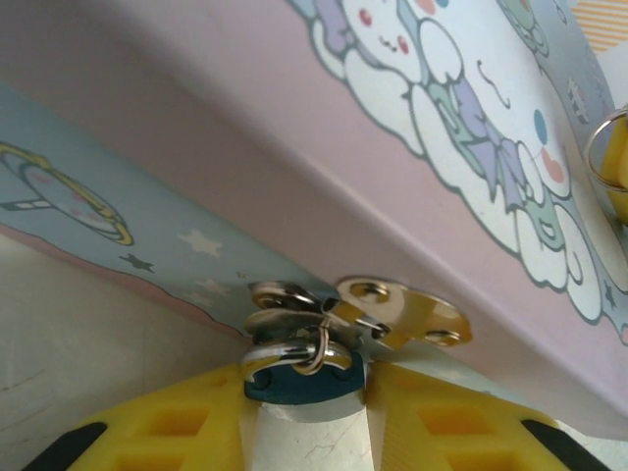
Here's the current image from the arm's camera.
### Of the padlock at (303, 385) and the pale blue cartoon tin at (471, 148), which one is farther from the camera?
padlock

### the camera and the point at (401, 447) less than 10cm apart? Yes or no?
yes

### How much distance separates the camera from the point at (271, 121) in centimetres? Digits only.
3.4

### Distance, the pale blue cartoon tin at (471, 148) to the padlock at (303, 385) in centimetres? Digits only.
5.6

